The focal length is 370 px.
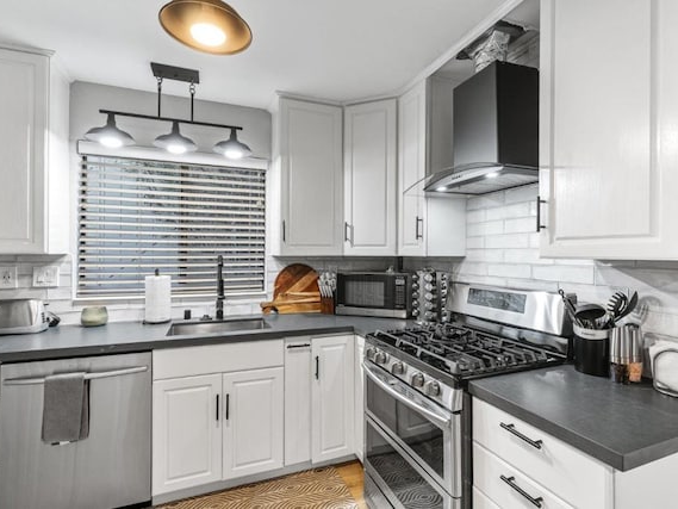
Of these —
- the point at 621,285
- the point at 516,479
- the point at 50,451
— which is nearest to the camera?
the point at 516,479

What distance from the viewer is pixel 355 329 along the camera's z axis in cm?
230

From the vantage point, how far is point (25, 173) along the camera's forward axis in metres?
2.05

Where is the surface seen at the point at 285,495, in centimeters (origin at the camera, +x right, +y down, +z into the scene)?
(-30, 134, 208)

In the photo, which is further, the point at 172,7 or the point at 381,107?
the point at 381,107

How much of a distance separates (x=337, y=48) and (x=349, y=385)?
1962mm

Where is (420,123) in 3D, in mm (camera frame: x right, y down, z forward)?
(522, -843, 2391)

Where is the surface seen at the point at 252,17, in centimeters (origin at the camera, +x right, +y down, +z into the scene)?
(-41, -111, 175)

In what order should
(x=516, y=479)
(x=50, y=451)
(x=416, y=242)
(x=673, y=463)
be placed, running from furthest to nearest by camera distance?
(x=416, y=242), (x=50, y=451), (x=516, y=479), (x=673, y=463)

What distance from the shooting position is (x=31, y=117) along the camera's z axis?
6.76 feet

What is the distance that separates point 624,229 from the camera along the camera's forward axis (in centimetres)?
117

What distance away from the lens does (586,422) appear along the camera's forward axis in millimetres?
1021

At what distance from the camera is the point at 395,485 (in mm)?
1725

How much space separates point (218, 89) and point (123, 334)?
1.67m

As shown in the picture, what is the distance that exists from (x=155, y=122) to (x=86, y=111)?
404mm

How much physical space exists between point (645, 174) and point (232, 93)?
2403 millimetres

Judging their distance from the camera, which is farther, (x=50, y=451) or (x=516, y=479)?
(x=50, y=451)

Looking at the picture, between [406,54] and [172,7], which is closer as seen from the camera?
[172,7]

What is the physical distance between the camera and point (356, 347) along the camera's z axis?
2.32m

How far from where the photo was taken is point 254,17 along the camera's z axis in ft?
5.76

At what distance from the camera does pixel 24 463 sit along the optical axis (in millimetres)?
1788

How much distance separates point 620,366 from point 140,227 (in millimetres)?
2776

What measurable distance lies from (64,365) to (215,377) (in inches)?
27.6
